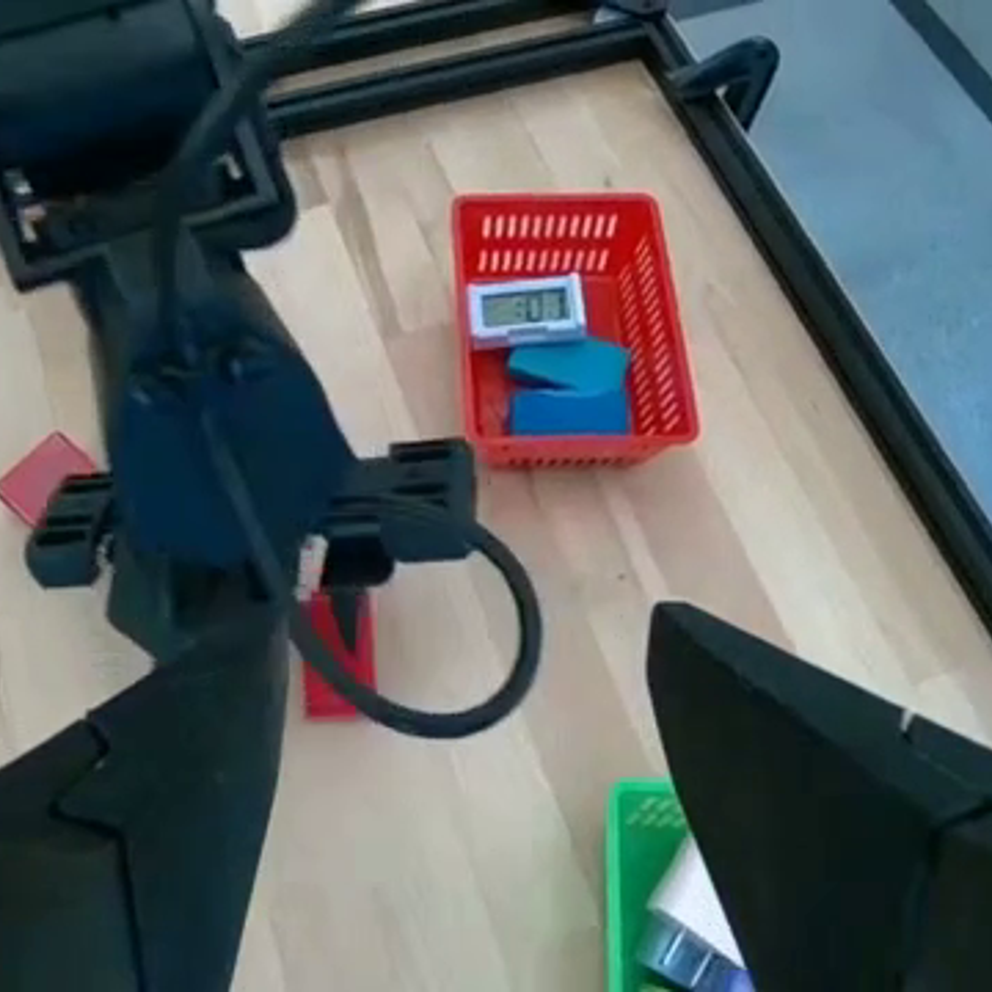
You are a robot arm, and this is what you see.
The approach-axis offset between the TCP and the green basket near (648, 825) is 0.22 metres.
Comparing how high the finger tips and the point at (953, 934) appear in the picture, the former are higher.
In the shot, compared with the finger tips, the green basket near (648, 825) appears lower.
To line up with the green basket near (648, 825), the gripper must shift right.
